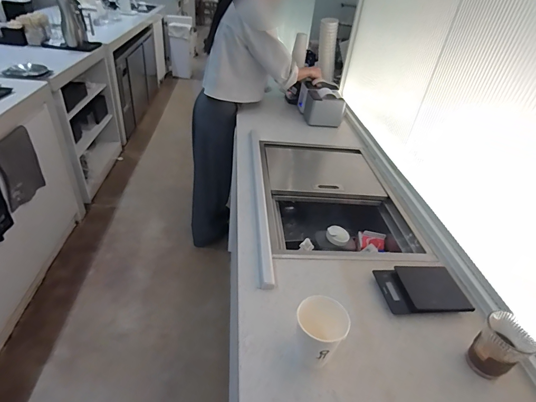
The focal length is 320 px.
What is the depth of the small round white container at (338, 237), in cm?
99.1
